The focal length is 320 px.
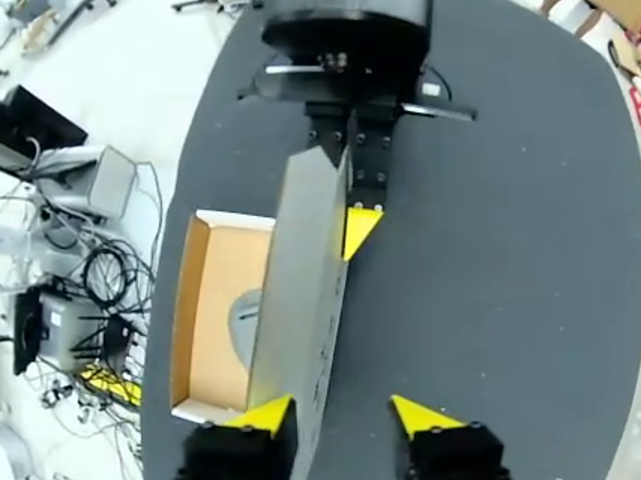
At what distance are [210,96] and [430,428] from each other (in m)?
0.405

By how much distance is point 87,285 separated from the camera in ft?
3.150

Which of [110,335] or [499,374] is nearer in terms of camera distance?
[499,374]

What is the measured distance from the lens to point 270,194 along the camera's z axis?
325mm

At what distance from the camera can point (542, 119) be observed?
33.7cm

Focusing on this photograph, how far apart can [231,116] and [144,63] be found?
1509 mm

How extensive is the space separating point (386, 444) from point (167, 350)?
0.258 metres

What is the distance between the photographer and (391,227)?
1.030 feet

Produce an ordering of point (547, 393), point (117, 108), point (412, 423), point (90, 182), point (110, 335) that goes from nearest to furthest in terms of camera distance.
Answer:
point (412, 423), point (547, 393), point (90, 182), point (110, 335), point (117, 108)

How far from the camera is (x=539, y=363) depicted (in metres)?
0.280

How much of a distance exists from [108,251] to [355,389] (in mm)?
1068

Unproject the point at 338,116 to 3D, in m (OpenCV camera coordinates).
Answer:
(0.009, -0.070, 0.167)

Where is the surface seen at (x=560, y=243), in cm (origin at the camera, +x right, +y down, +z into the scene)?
(29.3, -0.5, 30.5)

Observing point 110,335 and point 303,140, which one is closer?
point 303,140

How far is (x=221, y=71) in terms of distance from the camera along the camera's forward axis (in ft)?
1.188

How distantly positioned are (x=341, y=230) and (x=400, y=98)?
81 millimetres

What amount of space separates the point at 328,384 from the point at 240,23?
19.53 inches

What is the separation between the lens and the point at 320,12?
0.092 metres

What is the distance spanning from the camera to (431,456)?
0.062 metres

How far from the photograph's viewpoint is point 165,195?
1.030 metres

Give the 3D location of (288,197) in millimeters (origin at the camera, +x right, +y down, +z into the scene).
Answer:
(-12, -17, 122)

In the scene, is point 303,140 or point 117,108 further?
point 117,108

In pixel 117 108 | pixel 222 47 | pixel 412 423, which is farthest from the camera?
pixel 117 108
